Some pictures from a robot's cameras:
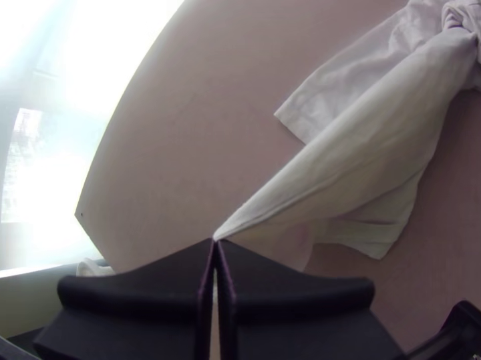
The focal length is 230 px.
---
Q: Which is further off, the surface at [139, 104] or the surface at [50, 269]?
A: The surface at [50, 269] is the more distant one.
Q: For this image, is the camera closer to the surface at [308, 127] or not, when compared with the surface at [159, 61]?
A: yes
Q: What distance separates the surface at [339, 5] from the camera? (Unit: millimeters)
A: Around 223 mm.
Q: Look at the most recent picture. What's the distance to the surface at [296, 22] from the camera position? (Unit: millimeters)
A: Estimated at 245 mm.
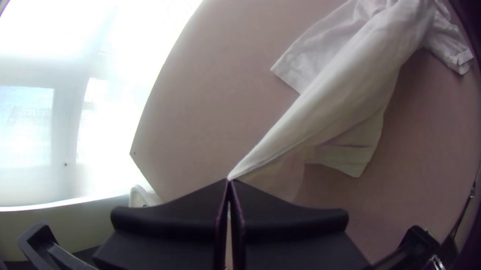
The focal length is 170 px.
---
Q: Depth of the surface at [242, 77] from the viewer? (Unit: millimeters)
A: Roughly 272 mm from the viewpoint.
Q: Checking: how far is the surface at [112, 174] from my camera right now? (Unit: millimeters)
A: Depth: 593 mm.
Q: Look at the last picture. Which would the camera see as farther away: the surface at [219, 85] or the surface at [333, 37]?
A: The surface at [219, 85] is the farther one.
